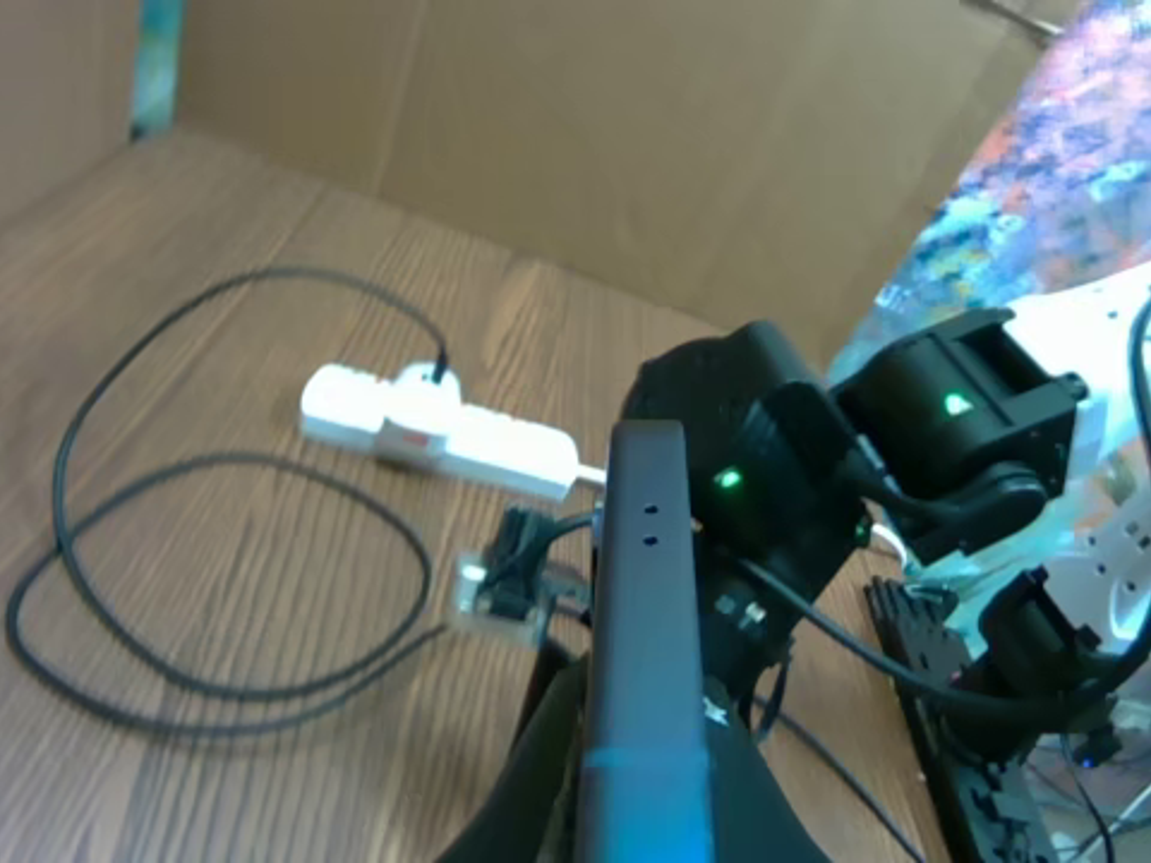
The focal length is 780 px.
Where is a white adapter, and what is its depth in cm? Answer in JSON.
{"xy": [404, 420], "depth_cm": 53.9}
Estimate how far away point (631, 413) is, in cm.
28.7
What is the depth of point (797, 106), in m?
0.827
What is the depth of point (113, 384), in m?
0.520
